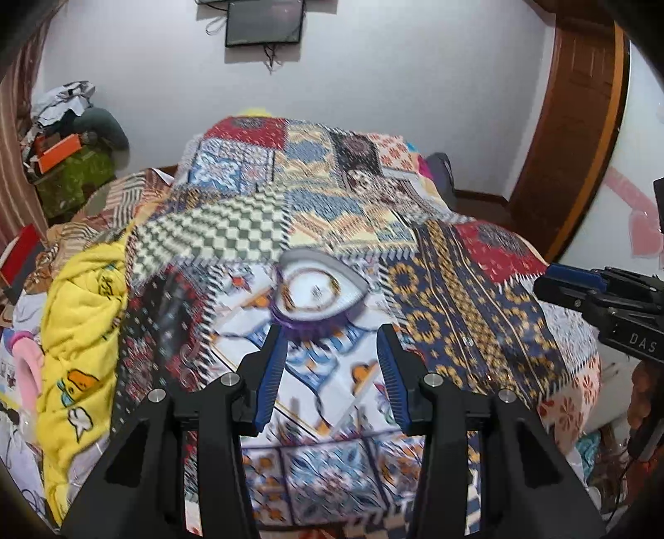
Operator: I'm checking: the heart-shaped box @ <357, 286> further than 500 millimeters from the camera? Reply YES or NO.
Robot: NO.
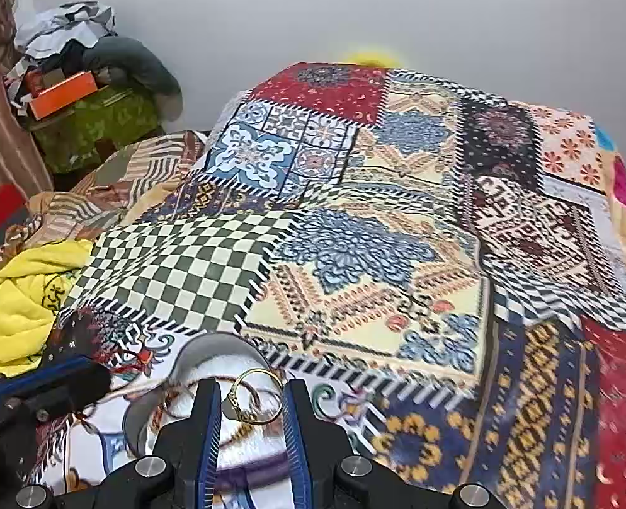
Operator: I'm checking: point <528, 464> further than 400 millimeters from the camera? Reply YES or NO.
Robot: NO.
